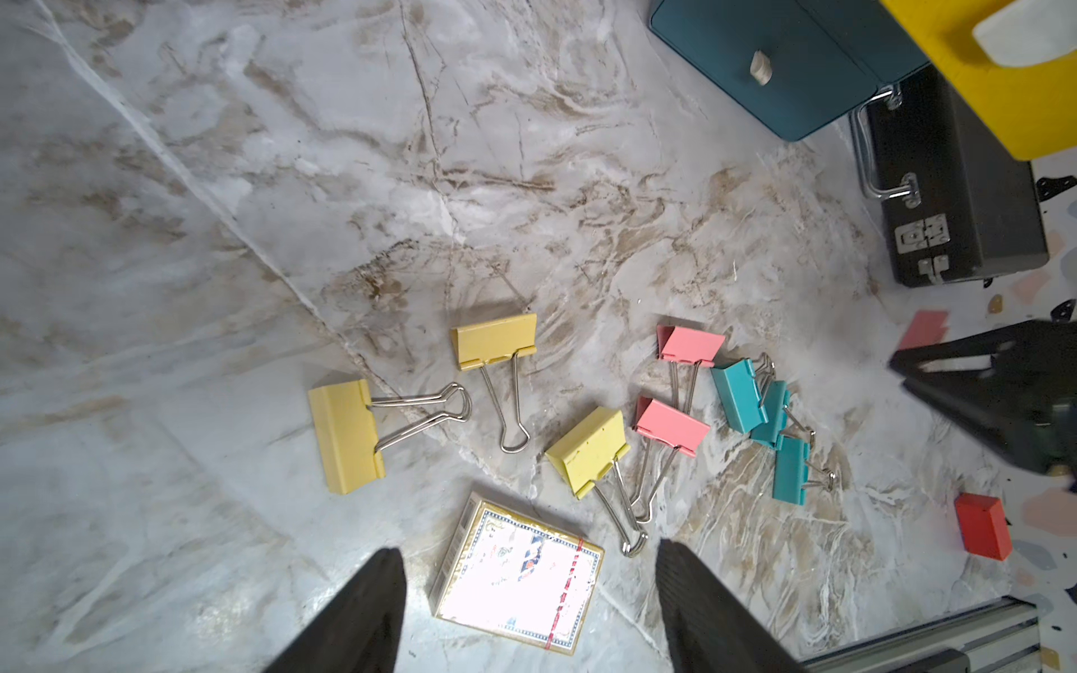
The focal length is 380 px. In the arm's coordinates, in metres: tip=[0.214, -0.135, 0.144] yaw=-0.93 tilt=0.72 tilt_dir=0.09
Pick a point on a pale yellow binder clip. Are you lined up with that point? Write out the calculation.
Pale yellow binder clip: pixel (491, 342)
Where the gripper would land if it went straight down: (433, 472)
Offset right in the picture ≈ 0.030 m
Offset up in the picture ≈ 0.071 m
Picture right, in the arm's axes = (cos(yaw), sin(yaw)) = (cos(-0.93), sin(-0.93)) = (0.598, -0.802)
Picture up, in the arm's axes = (-sin(yaw), cos(yaw)) = (0.802, 0.598)
Move = offset right · picture right + offset up · picture up = 0.030 · (0.598, -0.802) + 0.071 · (0.802, 0.598) = (0.075, 0.018) m
Target = tip + move = (0.214, -0.135) + (0.075, 0.018) = (0.289, -0.117) m
Length of the move = √(0.075² + 0.018²) = 0.077 m
Lined up (within 0.02 m)? 0.077 ≥ 0.02, so no
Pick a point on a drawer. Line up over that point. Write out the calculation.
Drawer: pixel (716, 31)
Where the gripper would land if it went straight down: (433, 472)
Offset right in the picture ≈ 0.206 m
Offset up in the picture ≈ 0.311 m
Picture right, in the arm's axes = (cos(yaw), sin(yaw)) = (cos(-0.93), sin(-0.93)) = (0.598, -0.802)
Picture up, in the arm's axes = (-sin(yaw), cos(yaw)) = (0.802, 0.598)
Move = offset right · picture right + offset up · picture up = 0.206 · (0.598, -0.802) + 0.311 · (0.802, 0.598) = (0.373, 0.021) m
Target = tip + move = (0.214, -0.135) + (0.373, 0.021) = (0.587, -0.114) m
Length of the move = √(0.373² + 0.021²) = 0.374 m
Lined up before moving (within 0.02 m)? 0.374 ≥ 0.02, so no
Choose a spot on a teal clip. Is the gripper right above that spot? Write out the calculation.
Teal clip: pixel (735, 379)
Where the gripper would land if it went straight down: (433, 472)
Offset right in the picture ≈ 0.225 m
Offset up in the picture ≈ 0.053 m
Picture right, in the arm's axes = (cos(yaw), sin(yaw)) = (cos(-0.93), sin(-0.93)) = (0.598, -0.802)
Picture up, in the arm's axes = (-sin(yaw), cos(yaw)) = (0.802, 0.598)
Move = offset right · picture right + offset up · picture up = 0.225 · (0.598, -0.802) + 0.053 · (0.802, 0.598) = (0.177, -0.149) m
Target = tip + move = (0.214, -0.135) + (0.177, -0.149) = (0.391, -0.284) m
Length of the move = √(0.177² + (-0.149)²) = 0.231 m
Lined up (within 0.02 m)? 0.231 ≥ 0.02, so no
